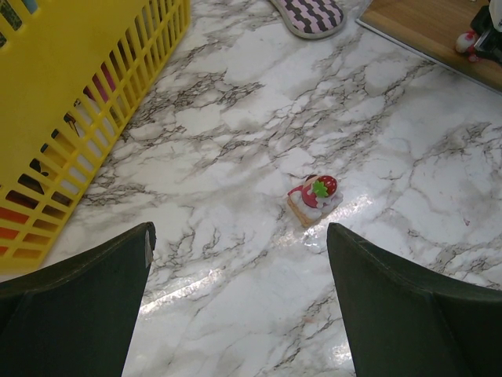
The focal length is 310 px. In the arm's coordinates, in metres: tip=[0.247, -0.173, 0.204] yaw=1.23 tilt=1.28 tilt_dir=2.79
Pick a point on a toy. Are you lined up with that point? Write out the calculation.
Toy: pixel (316, 198)
Spot straight below the gripper: (238, 281)
Gap right in the picture ≈ 0.075 m
Gap up in the picture ≈ 0.073 m
Picture right, in the arm's axes = (cos(yaw), sin(yaw)) = (cos(1.23), sin(1.23)) = (0.334, 0.942)
Picture up, in the arm's axes = (-sin(yaw), cos(yaw)) = (-0.942, 0.334)
Move = gap right · picture right + gap up · picture up = 0.075 · (0.334, 0.942) + 0.073 · (-0.942, 0.334) = (-0.044, 0.095) m
Target = tip + move = (0.247, -0.173) + (-0.044, 0.095) = (0.203, -0.078) m
Length of the move = √((-0.044)² + 0.095²) = 0.105 m
Lined up (within 0.02 m)? 0.105 ≥ 0.02, so no
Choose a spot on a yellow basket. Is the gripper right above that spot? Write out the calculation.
Yellow basket: pixel (105, 50)
Spot straight below the gripper: (238, 281)
Gap right in the picture ≈ -0.125 m
Gap up in the picture ≈ 0.185 m
Picture right, in the arm's axes = (cos(yaw), sin(yaw)) = (cos(1.23), sin(1.23)) = (0.334, 0.942)
Picture up, in the arm's axes = (-sin(yaw), cos(yaw)) = (-0.942, 0.334)
Move = gap right · picture right + gap up · picture up = -0.125 · (0.334, 0.942) + 0.185 · (-0.942, 0.334) = (-0.216, -0.056) m
Target = tip + move = (0.247, -0.173) + (-0.216, -0.056) = (0.031, -0.229) m
Length of the move = √((-0.216)² + (-0.056)²) = 0.223 m
Lined up (within 0.02 m)? 0.223 ≥ 0.02, so no
